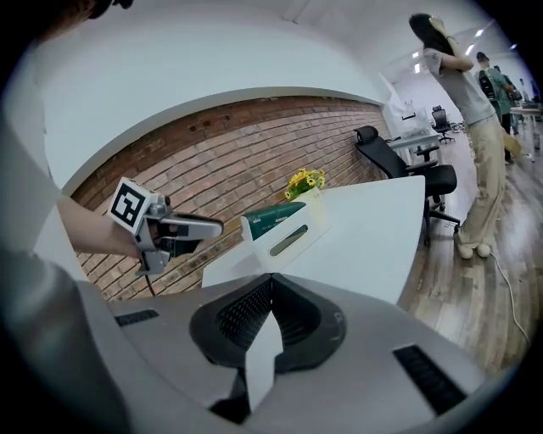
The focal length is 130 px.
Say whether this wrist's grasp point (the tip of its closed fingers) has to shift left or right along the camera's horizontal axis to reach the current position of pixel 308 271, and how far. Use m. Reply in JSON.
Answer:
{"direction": "right", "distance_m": 0.082}

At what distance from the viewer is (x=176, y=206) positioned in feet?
1.623

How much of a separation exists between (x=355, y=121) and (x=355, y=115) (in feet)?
0.366

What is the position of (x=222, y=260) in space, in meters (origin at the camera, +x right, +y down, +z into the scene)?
(-0.217, 0.201, 0.519)

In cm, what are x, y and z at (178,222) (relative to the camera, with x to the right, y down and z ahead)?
(-15.1, 1.3, 17.9)

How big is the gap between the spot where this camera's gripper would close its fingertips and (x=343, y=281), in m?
0.164

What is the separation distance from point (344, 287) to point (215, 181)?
2.014 feet

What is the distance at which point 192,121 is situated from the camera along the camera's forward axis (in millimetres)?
501

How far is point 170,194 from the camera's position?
0.483 m

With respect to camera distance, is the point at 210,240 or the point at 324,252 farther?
the point at 210,240

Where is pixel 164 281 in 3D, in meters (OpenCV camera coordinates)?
(-0.517, 0.321, 0.461)

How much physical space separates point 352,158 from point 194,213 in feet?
4.278

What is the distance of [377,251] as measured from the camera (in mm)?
201

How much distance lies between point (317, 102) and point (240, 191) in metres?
1.031

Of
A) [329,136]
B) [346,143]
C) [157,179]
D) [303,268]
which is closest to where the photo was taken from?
[303,268]

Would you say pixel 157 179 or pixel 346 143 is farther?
pixel 346 143

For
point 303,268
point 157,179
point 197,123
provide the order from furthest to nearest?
point 197,123, point 157,179, point 303,268

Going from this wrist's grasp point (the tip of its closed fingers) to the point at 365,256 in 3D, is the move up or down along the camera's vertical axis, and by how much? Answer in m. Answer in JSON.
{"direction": "down", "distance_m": 0.027}

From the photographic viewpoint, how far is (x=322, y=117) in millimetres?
870

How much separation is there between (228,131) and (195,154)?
21.0 cm

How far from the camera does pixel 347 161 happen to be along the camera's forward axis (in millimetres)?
986

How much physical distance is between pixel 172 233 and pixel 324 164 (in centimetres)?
95.4

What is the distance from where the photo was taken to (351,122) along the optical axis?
1.062 meters

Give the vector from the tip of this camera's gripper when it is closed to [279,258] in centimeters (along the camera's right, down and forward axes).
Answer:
(2.3, 5.0, 18.7)

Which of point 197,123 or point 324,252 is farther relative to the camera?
point 197,123

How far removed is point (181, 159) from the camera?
19.53 inches

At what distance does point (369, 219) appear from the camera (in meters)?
0.293
